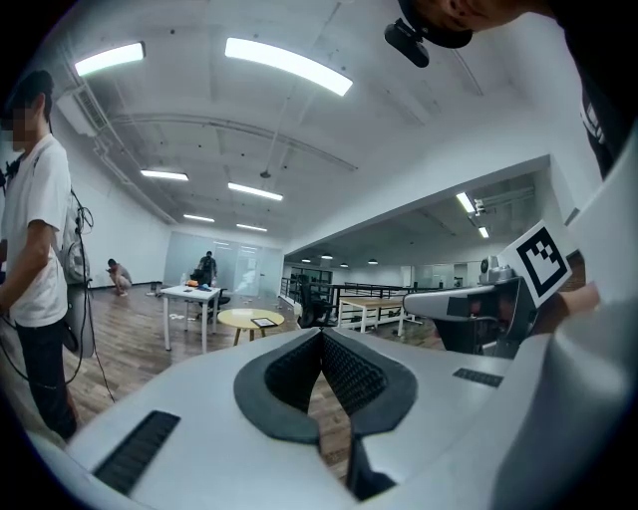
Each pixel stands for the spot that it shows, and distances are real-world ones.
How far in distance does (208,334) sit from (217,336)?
16.6cm

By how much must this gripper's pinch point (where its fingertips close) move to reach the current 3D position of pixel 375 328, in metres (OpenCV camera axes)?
(1.336, 1.756, 3.248)

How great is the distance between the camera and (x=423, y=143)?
1.563 m

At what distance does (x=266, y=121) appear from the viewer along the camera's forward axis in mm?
1911

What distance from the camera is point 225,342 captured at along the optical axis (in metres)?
1.939

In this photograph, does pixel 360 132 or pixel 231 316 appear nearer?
pixel 231 316

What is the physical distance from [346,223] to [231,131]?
299.8cm

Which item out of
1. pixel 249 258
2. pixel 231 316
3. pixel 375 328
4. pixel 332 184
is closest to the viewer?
pixel 231 316

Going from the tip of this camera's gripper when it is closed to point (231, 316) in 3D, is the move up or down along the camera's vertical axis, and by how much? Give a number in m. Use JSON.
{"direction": "down", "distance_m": 0.503}

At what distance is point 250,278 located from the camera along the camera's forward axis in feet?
21.213

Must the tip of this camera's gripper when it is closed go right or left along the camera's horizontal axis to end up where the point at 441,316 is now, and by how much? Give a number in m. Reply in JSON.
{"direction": "right", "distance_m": 0.121}

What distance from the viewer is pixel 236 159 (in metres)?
3.069

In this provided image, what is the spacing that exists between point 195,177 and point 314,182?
3791 millimetres

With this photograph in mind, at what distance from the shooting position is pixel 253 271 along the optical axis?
21.483ft

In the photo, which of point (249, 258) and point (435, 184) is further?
point (249, 258)

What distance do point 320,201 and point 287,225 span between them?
339.6 centimetres

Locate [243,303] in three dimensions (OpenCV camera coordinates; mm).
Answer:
(-2651, 1694, 4759)

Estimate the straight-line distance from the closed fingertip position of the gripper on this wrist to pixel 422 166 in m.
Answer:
2.343

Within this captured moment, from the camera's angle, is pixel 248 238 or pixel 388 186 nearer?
pixel 388 186

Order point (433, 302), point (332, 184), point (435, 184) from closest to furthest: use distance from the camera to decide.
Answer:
point (433, 302), point (435, 184), point (332, 184)

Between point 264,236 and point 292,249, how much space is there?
1.816 metres

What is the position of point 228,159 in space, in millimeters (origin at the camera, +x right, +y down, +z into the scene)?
(-2266, -2351, 3034)

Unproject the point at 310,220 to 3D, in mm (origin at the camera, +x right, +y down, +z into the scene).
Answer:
(-318, -1099, 4785)

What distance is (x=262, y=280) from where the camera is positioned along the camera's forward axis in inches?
262.78

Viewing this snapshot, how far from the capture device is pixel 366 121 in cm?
191.0

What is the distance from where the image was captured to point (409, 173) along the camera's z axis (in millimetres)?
1784

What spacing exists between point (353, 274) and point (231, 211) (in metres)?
6.463
